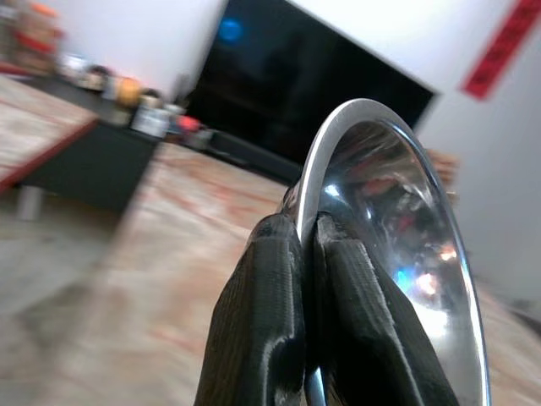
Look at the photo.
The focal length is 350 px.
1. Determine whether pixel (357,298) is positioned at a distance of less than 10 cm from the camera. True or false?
true
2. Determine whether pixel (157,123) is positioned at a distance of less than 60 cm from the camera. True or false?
false
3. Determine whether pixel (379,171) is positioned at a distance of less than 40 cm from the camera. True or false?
true
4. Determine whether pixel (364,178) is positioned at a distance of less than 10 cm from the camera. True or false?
false
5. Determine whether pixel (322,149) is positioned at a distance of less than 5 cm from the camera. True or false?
false
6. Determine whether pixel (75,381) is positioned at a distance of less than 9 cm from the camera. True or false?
false
